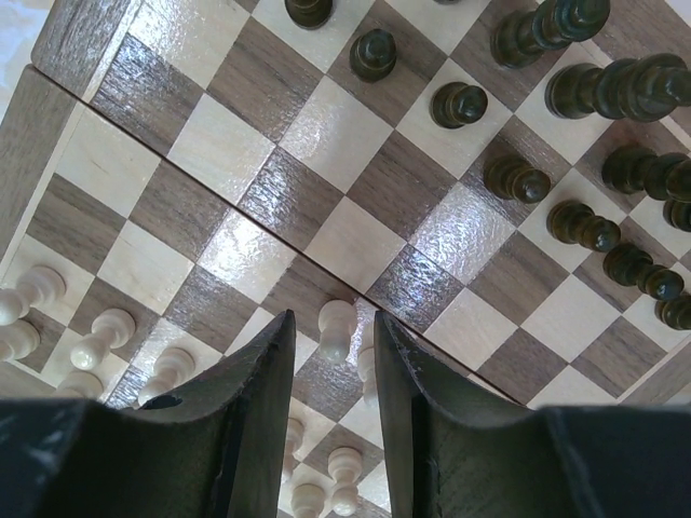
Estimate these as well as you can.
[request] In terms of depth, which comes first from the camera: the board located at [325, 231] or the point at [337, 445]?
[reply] I'd say the board located at [325, 231].
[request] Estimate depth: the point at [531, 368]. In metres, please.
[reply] Estimated at 0.184 m.
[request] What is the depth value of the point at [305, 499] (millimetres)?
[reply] 204 mm.
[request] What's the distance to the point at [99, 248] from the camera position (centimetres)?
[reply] The point at [99, 248] sits about 16.7 cm away.
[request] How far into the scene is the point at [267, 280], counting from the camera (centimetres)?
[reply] Maybe 17.1 cm.
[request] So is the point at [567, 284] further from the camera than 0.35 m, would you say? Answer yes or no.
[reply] no
